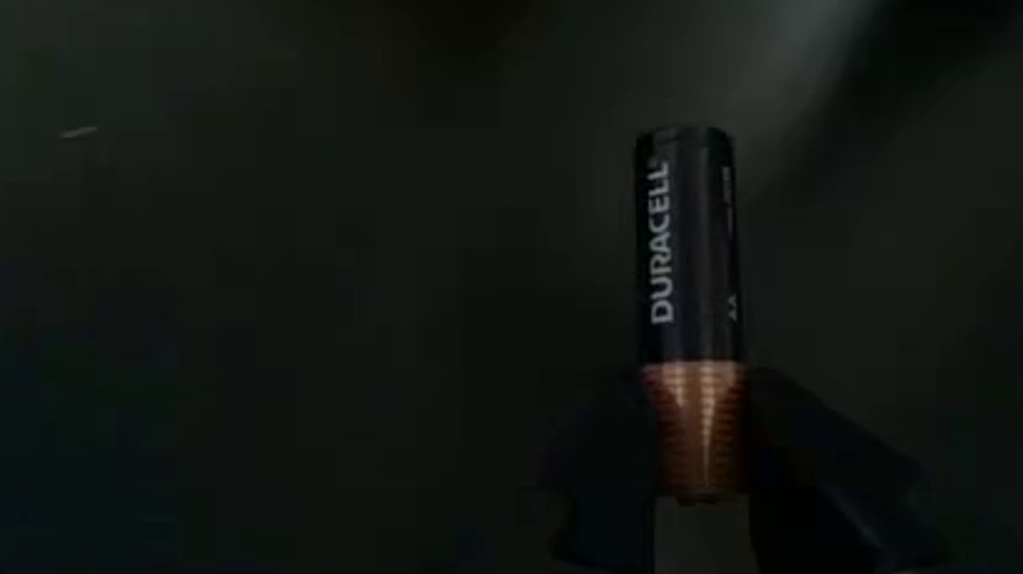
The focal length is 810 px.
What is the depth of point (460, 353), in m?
0.202
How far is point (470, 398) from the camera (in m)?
0.197
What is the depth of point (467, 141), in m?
0.237
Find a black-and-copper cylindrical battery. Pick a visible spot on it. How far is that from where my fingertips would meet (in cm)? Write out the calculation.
Where the fingertips would meet: at (696, 405), depth ≈ 11.0 cm
Black-and-copper cylindrical battery: at (692, 308), depth ≈ 10.3 cm
Forward = object depth − fingertip depth = 10.3 − 11.0 = -0.7 cm
Right of the fingertips ≈ -0.1 cm
Down from the fingertips ≈ -1.4 cm
Distance = √(forward² + right² + down²) = √((-0.7)² + (-0.1)² + (-1.4)²) = 1.6 cm
